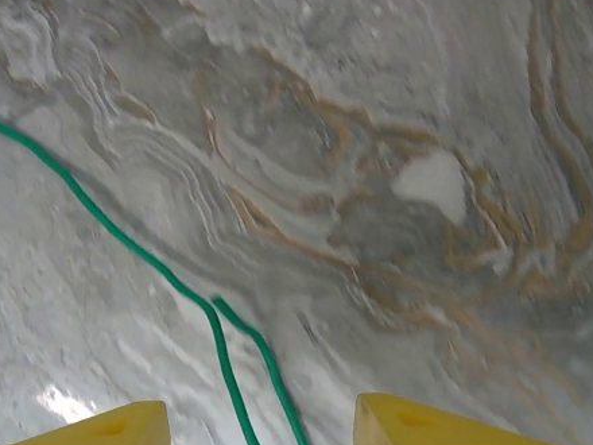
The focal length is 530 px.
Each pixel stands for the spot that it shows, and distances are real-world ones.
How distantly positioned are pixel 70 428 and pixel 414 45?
0.133 m

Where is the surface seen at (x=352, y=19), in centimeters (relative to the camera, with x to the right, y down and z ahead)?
(1.6, -6.0, 15.8)

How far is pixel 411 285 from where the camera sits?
6.01 inches

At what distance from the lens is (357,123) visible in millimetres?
156

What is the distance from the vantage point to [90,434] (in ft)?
0.246

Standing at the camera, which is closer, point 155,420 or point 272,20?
point 155,420

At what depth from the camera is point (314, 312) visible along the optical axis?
15.4 cm

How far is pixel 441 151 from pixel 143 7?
10.2cm

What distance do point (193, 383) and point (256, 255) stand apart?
0.043 m

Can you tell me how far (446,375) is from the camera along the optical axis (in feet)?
0.495

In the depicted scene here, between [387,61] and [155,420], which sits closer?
[155,420]

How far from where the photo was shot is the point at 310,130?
0.515 feet

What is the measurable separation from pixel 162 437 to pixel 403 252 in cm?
8.9

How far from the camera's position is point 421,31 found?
156mm

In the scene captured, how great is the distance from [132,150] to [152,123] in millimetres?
11

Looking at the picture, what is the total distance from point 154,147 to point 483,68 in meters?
0.100

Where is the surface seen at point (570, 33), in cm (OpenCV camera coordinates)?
(7.7, -5.3, 15.3)

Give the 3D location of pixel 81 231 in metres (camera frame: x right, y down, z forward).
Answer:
(-0.068, 0.003, 0.161)

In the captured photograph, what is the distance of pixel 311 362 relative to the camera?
0.154 metres

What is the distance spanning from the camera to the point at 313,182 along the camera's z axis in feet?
0.512
